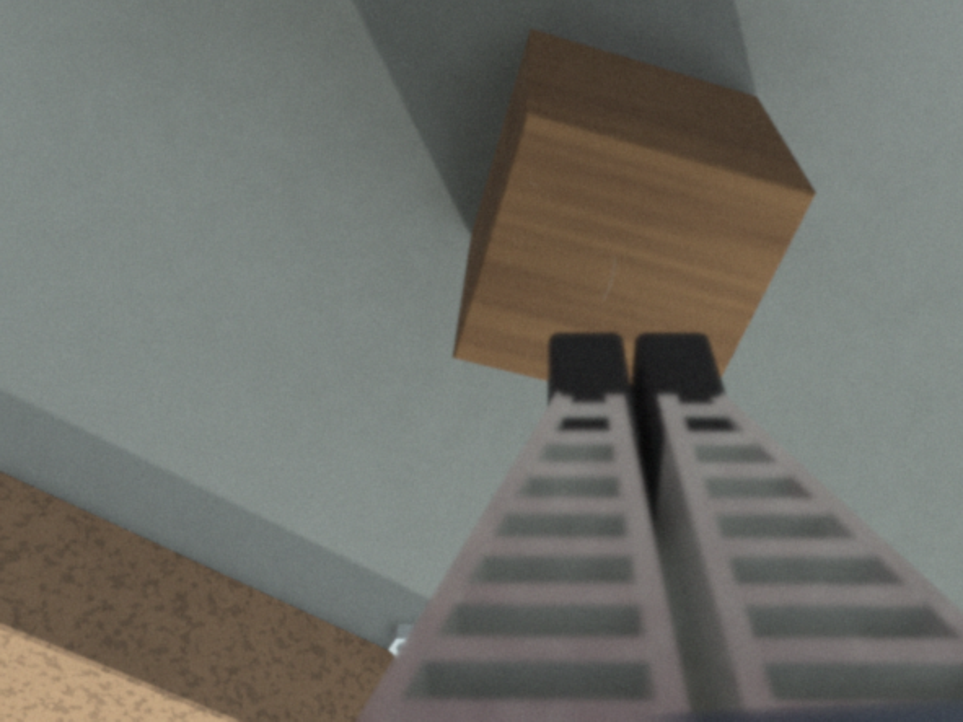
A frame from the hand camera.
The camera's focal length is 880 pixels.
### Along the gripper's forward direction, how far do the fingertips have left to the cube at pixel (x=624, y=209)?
around 48 millimetres

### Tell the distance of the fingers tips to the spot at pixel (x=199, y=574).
around 183 millimetres

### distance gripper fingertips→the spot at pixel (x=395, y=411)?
around 126 millimetres

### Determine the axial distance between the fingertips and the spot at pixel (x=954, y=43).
around 91 millimetres

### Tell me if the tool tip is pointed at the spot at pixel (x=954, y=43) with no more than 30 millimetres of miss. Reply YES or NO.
NO

